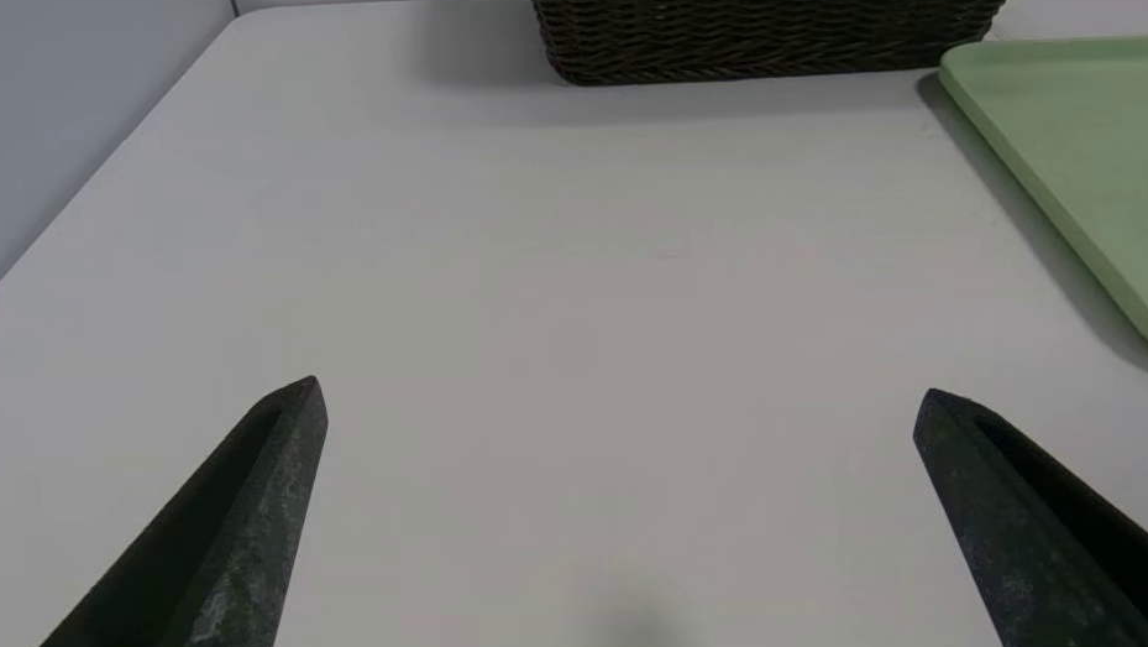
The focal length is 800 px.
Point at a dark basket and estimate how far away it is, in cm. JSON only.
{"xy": [633, 32], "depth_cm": 41.4}
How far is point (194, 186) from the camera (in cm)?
37.6
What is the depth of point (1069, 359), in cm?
26.0
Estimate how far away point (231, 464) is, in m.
0.10
